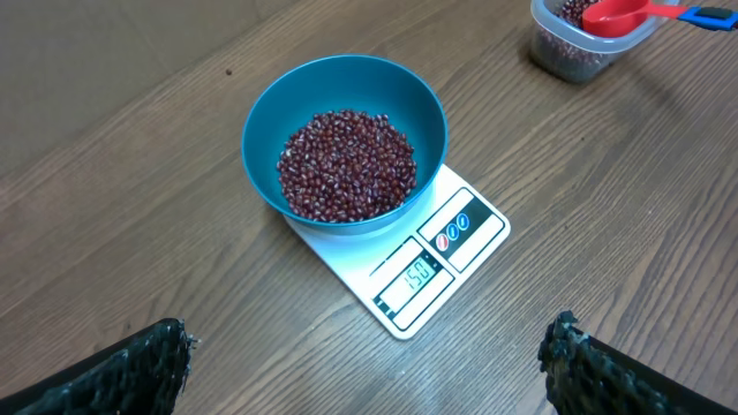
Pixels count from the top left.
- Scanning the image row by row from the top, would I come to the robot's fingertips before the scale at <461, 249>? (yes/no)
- no
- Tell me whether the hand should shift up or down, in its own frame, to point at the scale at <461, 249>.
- down
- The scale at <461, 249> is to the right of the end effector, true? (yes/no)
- yes
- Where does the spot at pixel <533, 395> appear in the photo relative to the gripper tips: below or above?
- below
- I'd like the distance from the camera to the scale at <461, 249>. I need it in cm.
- approximately 34.3 cm
